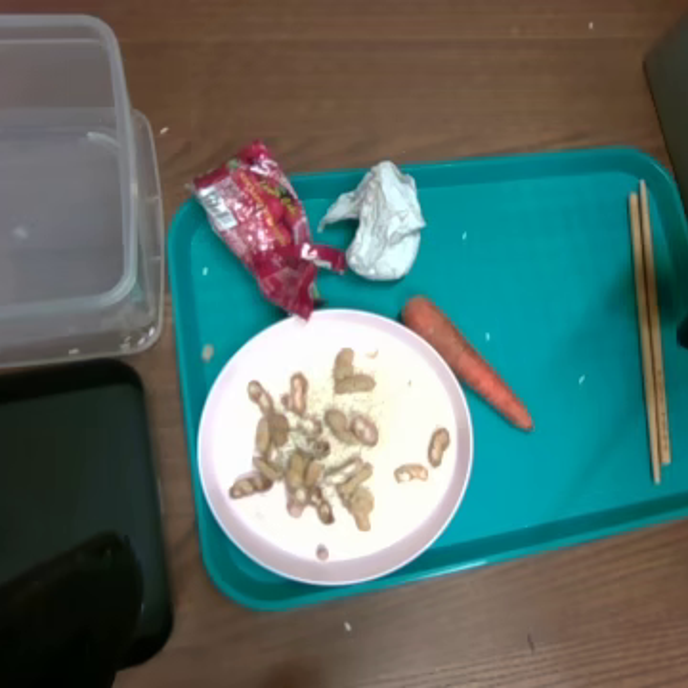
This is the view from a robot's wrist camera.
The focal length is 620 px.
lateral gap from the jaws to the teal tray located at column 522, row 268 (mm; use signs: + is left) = -67
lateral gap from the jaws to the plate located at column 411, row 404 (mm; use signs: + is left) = 20
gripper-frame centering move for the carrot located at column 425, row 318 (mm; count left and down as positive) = [10, 108]
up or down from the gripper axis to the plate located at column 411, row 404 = down
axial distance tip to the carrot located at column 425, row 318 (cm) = 34.1
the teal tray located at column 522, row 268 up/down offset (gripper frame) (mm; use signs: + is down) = 92
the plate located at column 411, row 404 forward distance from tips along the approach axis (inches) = 12.4
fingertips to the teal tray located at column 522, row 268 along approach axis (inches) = 16.0
